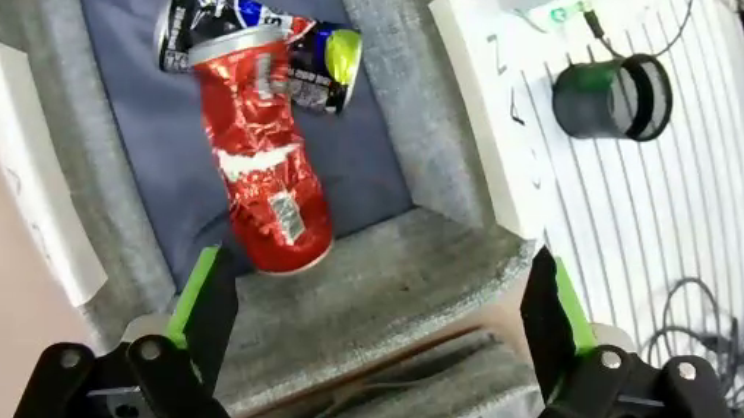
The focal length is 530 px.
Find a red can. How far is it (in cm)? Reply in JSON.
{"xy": [279, 217], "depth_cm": 27.2}
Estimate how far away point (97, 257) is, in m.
0.243
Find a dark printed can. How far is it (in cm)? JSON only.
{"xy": [326, 48], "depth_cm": 28.5}
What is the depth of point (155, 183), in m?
0.313
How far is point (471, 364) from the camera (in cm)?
30.1
